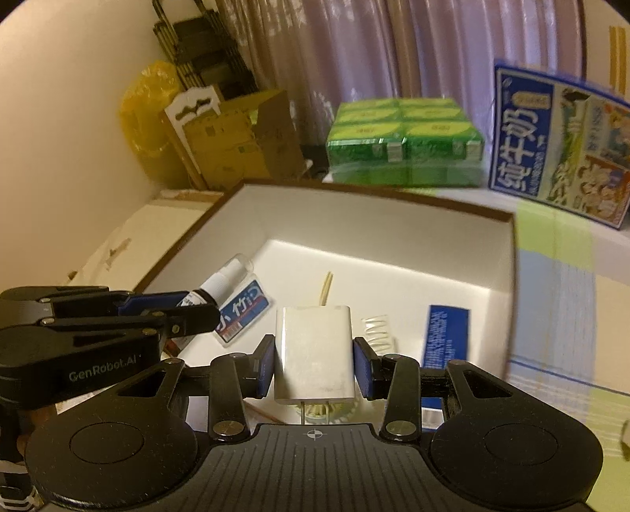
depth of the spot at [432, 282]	34.3 cm
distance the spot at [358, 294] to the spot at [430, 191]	24.6 cm
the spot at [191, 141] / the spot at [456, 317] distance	125.3 cm
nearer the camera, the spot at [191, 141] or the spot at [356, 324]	the spot at [356, 324]
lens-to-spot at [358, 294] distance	35.6 cm
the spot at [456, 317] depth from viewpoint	23.4 cm
